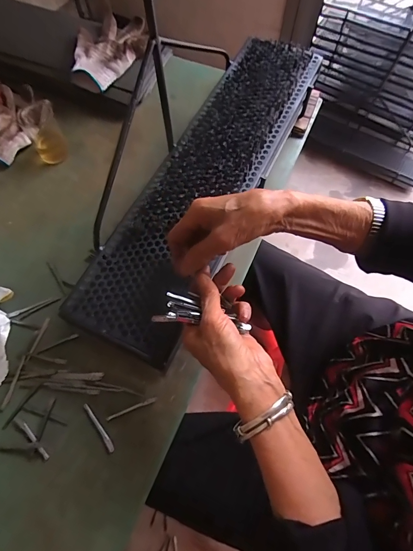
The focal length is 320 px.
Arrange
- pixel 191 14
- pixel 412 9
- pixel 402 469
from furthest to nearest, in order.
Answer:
pixel 191 14
pixel 412 9
pixel 402 469

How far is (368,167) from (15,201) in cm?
129.0

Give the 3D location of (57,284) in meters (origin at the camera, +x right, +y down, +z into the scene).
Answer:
(-0.225, 0.014, 0.478)

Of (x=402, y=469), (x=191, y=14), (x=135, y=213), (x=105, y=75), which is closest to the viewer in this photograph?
(x=402, y=469)

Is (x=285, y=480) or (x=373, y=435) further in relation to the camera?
(x=373, y=435)

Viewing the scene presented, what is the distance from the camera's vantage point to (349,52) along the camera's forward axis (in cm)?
124.2

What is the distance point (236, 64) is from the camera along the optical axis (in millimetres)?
562

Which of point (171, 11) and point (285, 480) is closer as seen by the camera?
point (285, 480)

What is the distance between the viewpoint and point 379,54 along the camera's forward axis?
119.8cm

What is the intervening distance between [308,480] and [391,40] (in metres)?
1.45

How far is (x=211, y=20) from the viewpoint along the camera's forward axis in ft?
4.78

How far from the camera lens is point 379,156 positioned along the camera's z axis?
130.5 cm

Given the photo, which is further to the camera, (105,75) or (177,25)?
(177,25)

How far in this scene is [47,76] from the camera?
616mm

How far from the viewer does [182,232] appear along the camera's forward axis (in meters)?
0.34

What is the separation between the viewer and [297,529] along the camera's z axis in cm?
24.4

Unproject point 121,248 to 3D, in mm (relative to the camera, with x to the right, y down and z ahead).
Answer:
(-114, -36, 425)

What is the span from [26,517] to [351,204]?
0.51 m

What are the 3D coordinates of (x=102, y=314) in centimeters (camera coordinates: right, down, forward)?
(-12.5, 4.6, 38.1)

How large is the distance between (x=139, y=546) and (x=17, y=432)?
659 mm

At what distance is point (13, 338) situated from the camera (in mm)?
444

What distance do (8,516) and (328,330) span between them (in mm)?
478

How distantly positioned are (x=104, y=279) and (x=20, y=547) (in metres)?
0.31
